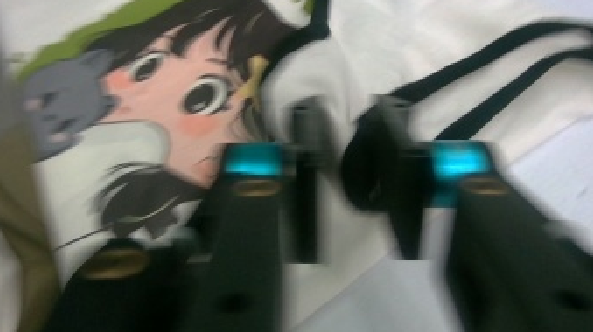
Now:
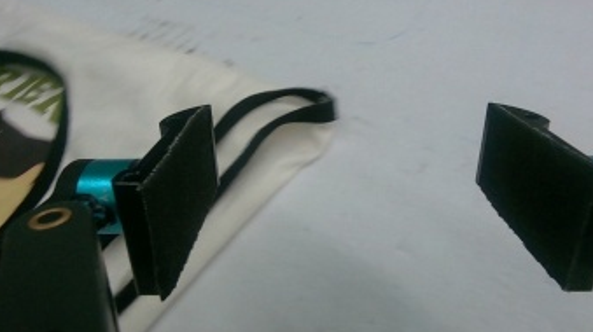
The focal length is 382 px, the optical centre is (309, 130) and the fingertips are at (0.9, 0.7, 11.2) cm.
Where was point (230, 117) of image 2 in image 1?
[504, 42]
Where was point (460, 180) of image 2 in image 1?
out of view
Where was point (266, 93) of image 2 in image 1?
[560, 21]
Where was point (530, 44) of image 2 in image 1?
out of view
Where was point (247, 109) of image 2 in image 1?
[532, 36]
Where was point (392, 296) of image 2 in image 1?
out of view
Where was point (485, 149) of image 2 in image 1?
out of view
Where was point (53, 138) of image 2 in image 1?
[303, 28]
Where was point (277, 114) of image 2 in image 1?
[560, 49]
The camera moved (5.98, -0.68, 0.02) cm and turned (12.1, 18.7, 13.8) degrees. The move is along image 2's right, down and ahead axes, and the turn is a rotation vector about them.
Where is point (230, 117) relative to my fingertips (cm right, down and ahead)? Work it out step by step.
Same point in image 1: (504, 42)
Lens distortion: small
Without the rotation = (504, 42) rotated by (-12.1, -18.7, -13.8) degrees = (349, 104)
Shift in x = 349 − 230 = 119 px
Pixels from centre = 349 − 309 = 40 px
Depth = (focal length × move right − pixels from centre × move ahead) ÷ shift = (382 × 5.98 − 40 × 0.02) ÷ 119 = (2284.36 − 0.8) ÷ 119 = 2283.56 ÷ 119 = 19.2 cm
Right of the camera = (x − centre x) × depth ÷ focal length = (230 − 309) × 19.2 ÷ 382 = -4.0 cm
Down from the camera = (y − centre y) × depth ÷ focal length = (117 − 130) × 19.2 ÷ 382 = -0.7 cm
Offset = (right, down, depth) − fingertips = (-4.0, -0.7, 19.2) − (0.9, 0.7, 11.2) = (-4.9, -1.4, 8.0) cm
Would the fingertips close on that exact spot? no
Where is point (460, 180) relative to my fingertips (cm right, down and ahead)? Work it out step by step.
Same point in image 1: out of view, so can't triangulate
Estimated depth ≈ 17.1 cm
Right of the camera = (x − centre x) × depth ÷ focal length = (460 − 309) × 17.1 ÷ 382 = 6.8 cm
Down from the camera = (y − centre y) × depth ÷ focal length = (180 − 130) × 17.1 ÷ 382 = 2.2 cm
Offset = (right, down, depth) − fingertips = (6.8, 2.2, 17.1) − (0.9, 0.7, 11.2) = (5.9, 1.5, 5.9) cm
Would the fingertips close on that exact spot? no
